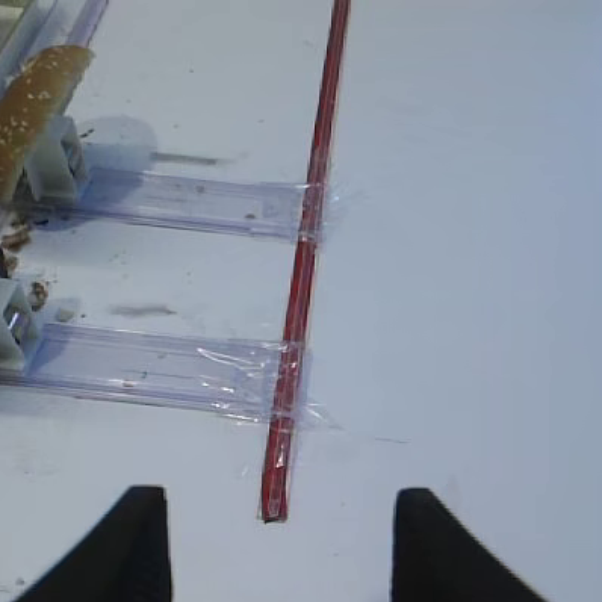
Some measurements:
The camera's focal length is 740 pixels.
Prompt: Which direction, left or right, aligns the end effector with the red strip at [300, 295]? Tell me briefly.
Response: Right, as far as I can tell.

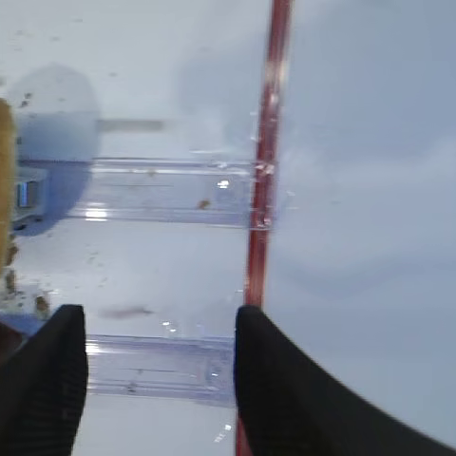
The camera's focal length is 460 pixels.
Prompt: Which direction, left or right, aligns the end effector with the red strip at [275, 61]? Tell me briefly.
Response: Right, as far as I can tell.

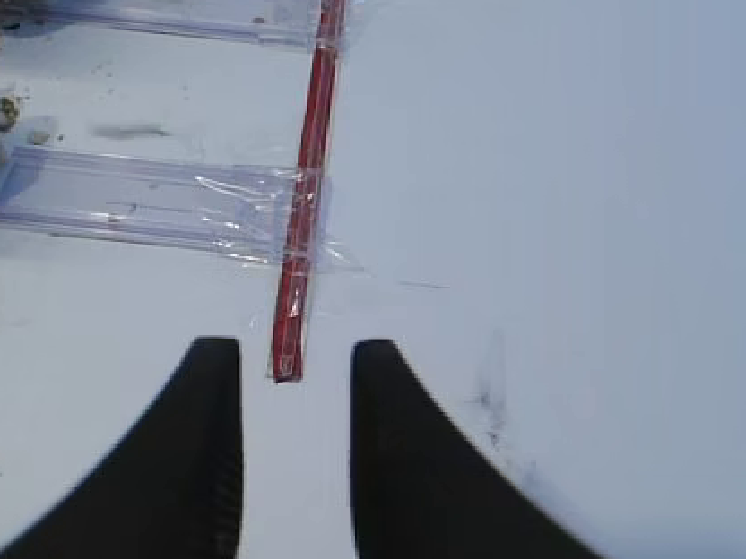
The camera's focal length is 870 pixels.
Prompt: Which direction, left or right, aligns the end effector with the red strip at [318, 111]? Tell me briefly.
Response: Right, as far as I can tell.

